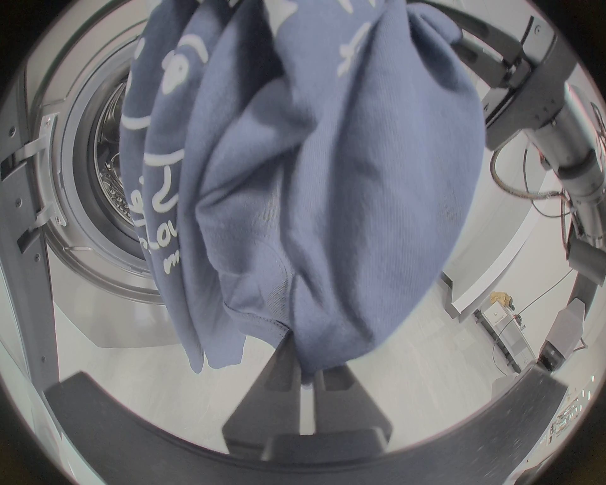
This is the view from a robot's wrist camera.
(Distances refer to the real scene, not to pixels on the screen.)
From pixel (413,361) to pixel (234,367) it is 839 millimeters.
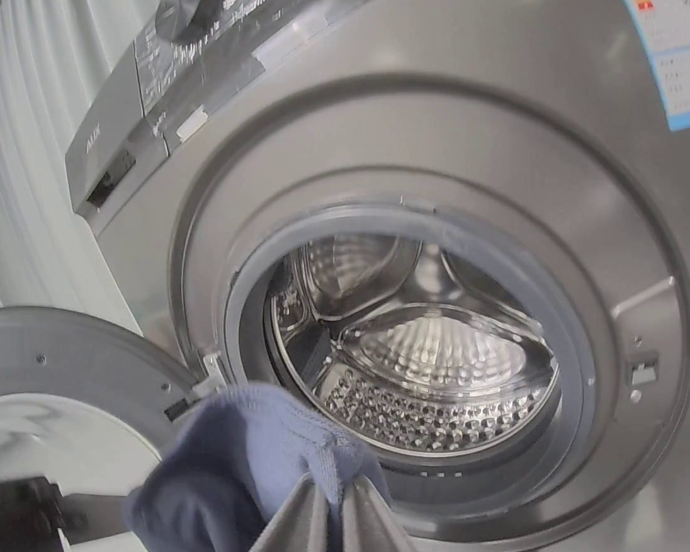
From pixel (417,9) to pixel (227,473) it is 245 millimeters.
